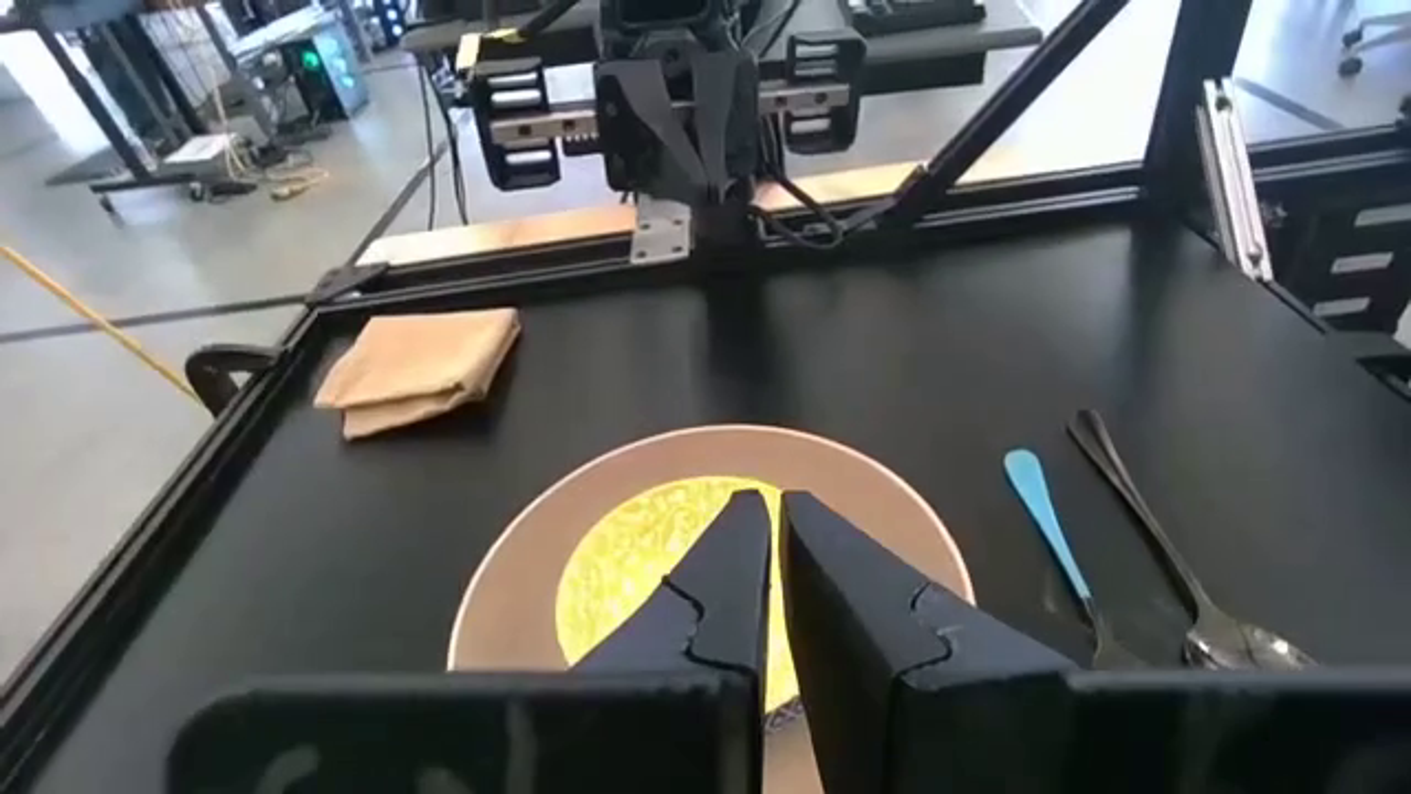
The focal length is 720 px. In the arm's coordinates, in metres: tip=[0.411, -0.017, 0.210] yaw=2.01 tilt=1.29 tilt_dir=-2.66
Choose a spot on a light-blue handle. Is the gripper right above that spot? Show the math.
Light-blue handle: pixel (1021, 462)
Going straight down, the gripper lands: below the image
Gap right in the image ≈ 0.132 m
Gap up in the image ≈ 0.220 m
Image right, in the arm's axes = (cos(yaw), sin(yaw)) = (cos(2.01), sin(2.01)) = (-0.425, 0.905)
Image up, in the arm's axes = (-sin(yaw), cos(yaw)) = (-0.905, -0.425)
Move = gap right · image right + gap up · image up = 0.132 · (-0.425, 0.905) + 0.220 · (-0.905, -0.425) = (-0.255, 0.026) m
Goal = tip + move = (0.411, -0.017) + (-0.255, 0.026) = (0.156, 0.009) m
Distance to move = √((-0.255)² + 0.026²) = 0.256 m
Lined up (within 0.02 m)? 0.256 ≥ 0.02, so no
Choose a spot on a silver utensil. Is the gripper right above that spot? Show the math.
Silver utensil: pixel (1226, 642)
Going straight down, the gripper lands: below the image
Gap right in the image ≈ 0.178 m
Gap up in the image ≈ 0.103 m
Image right, in the arm's axes = (cos(yaw), sin(yaw)) = (cos(2.01), sin(2.01)) = (-0.425, 0.905)
Image up, in the arm's axes = (-sin(yaw), cos(yaw)) = (-0.905, -0.425)
Move = gap right · image right + gap up · image up = 0.178 · (-0.425, 0.905) + 0.103 · (-0.905, -0.425) = (-0.169, 0.117) m
Goal = tip + move = (0.411, -0.017) + (-0.169, 0.117) = (0.242, 0.100) m
Distance to move = √((-0.169)² + 0.117²) = 0.206 m
Lined up (within 0.02 m)? 0.206 ≥ 0.02, so no
